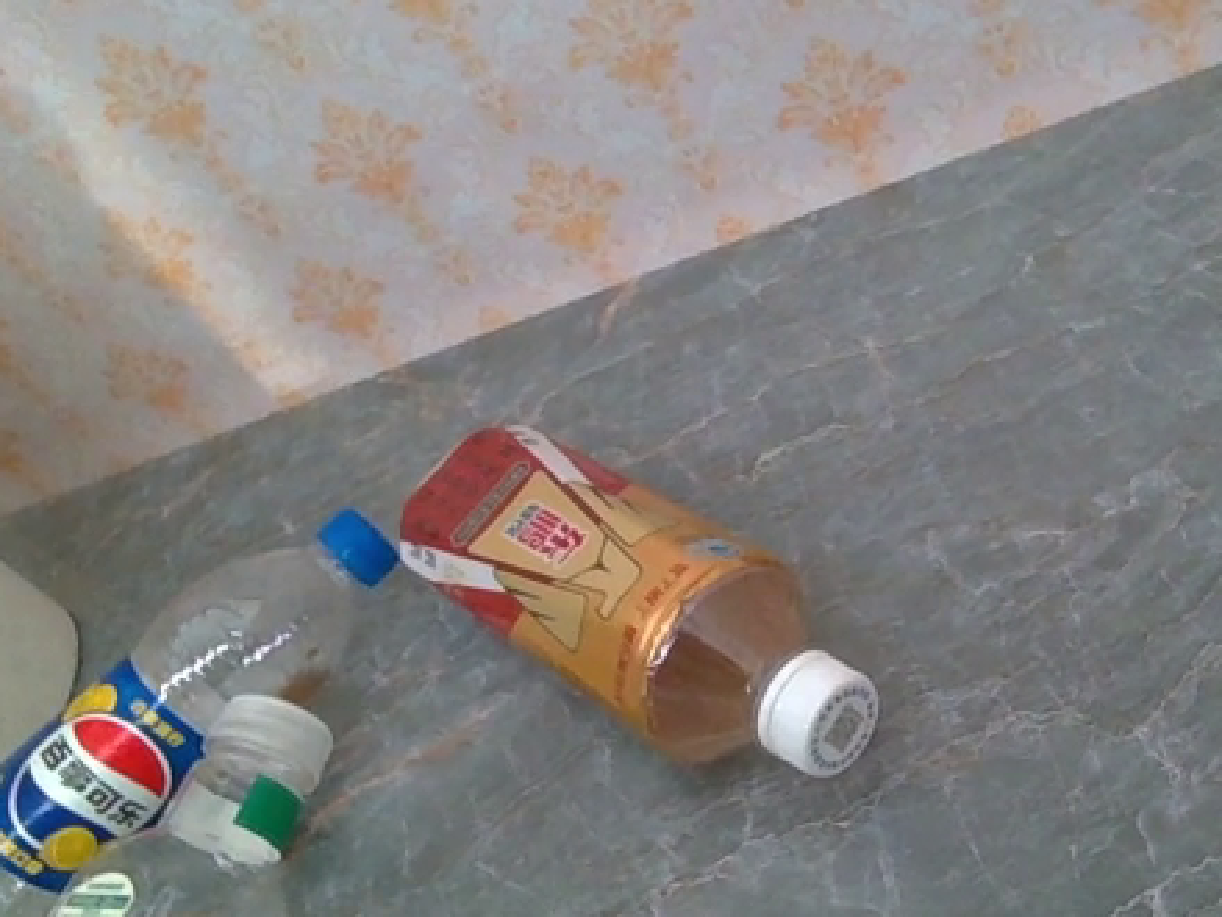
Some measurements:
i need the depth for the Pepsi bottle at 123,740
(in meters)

0.386 m.

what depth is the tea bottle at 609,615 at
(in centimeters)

30.2 cm.

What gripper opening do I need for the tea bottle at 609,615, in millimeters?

60 mm.

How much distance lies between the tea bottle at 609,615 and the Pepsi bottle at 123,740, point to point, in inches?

8.3 in.

